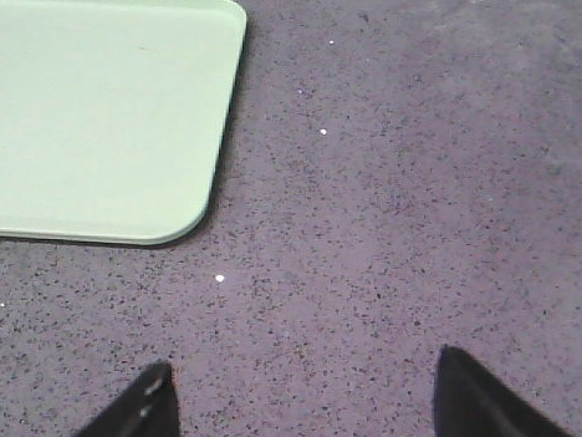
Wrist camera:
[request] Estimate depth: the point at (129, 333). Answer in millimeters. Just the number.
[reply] 339
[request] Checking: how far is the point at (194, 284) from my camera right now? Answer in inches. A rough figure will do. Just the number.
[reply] 14
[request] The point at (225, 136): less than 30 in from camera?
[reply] Yes
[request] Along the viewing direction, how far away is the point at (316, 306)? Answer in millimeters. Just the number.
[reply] 349
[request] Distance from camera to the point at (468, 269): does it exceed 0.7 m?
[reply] No
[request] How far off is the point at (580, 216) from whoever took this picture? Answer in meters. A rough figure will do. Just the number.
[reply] 0.39
